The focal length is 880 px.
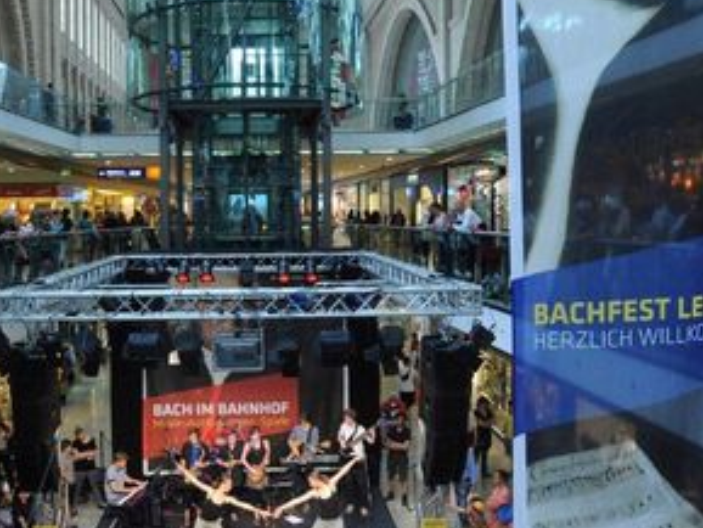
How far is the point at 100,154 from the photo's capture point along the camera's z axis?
25.5 meters

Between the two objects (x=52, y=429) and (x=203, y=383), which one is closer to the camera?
(x=52, y=429)

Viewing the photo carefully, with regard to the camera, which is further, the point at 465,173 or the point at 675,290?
the point at 465,173

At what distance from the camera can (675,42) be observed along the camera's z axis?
12.6 ft

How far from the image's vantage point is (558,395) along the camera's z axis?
3897mm

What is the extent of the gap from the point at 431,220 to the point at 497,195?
626cm

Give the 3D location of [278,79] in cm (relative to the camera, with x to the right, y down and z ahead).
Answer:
(-157, -391, 1849)

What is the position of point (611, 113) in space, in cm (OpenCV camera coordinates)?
(107, -63, 380)

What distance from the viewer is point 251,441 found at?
1207cm

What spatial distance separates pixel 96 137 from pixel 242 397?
15.2 meters

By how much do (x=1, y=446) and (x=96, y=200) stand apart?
3275 centimetres

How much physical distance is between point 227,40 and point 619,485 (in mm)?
15741

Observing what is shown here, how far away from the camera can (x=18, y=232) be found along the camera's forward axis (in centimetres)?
1322

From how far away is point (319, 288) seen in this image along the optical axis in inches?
344

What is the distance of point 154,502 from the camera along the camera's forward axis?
484 inches

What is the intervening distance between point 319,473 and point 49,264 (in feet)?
18.5

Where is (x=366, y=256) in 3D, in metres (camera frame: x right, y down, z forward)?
(0.19, -0.12, 13.64)

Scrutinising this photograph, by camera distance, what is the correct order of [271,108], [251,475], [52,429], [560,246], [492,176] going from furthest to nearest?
[492,176] > [271,108] > [251,475] > [52,429] > [560,246]

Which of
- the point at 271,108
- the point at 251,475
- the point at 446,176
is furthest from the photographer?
the point at 446,176

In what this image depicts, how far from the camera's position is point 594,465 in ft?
12.9

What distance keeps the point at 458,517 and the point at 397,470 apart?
3.07 meters

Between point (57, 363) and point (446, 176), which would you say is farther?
point (446, 176)

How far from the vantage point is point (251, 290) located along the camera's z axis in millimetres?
8619
